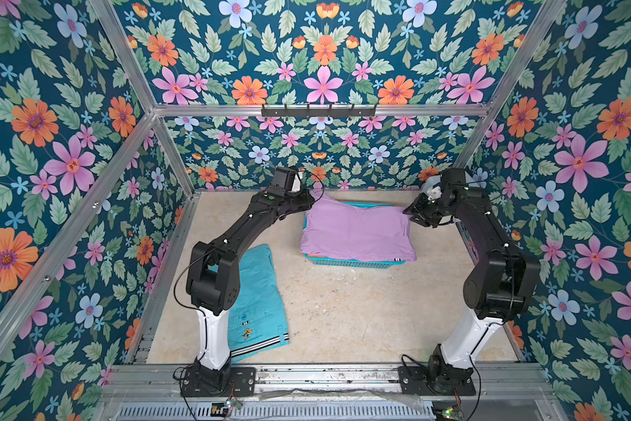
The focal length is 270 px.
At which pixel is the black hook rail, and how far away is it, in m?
(285, 112), 0.947 m
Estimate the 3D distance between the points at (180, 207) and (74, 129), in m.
0.59
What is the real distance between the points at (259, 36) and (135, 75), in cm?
41.2
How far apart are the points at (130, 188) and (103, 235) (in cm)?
18.4
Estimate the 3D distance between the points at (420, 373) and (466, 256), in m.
0.49
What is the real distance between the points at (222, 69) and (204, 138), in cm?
29.2
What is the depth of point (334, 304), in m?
0.90
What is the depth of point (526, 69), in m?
0.82
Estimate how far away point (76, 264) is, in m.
0.67
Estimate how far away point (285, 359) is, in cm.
79.5
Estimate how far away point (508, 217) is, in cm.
90.4
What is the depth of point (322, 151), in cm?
111.7
